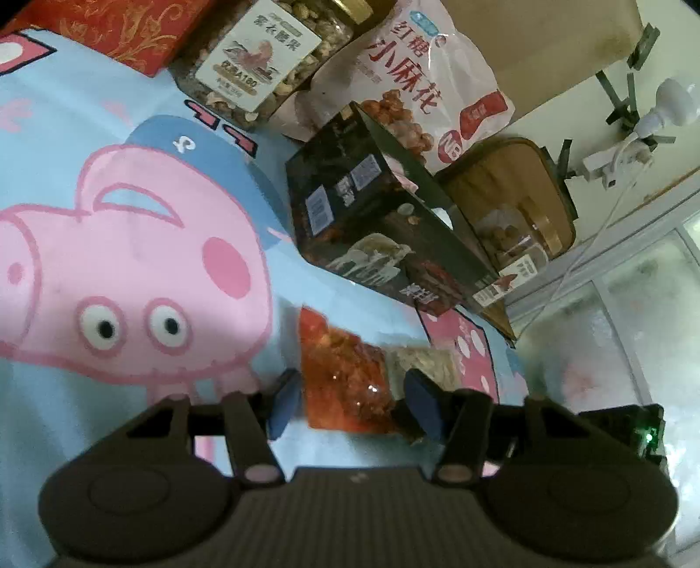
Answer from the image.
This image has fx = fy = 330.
Q1. Point <468, 302> is further than point <197, 231> by how much?
A) 96 cm
B) 28 cm
C) 15 cm
D) 51 cm
A1. B

Q2. How far is point <264, 330> located from point <208, 388>?
A) 7 cm
B) 5 cm
A2. B

Q3. Point <208, 388>: less than 16 cm from camera?
A) No
B) Yes
A3. B

Q4. Tell me how far it is between point <255, 188> and point <468, 302>.
A) 20 cm
B) 32 cm
A4. B

Q5. Depth difference? point <597, 142> vs. point <196, 319>.
A) 27 cm
B) 14 cm
C) 52 cm
A5. A

Q6. point <264, 330> or point <255, 188> nearer to camera
A) point <264, 330>
B) point <255, 188>
A6. A

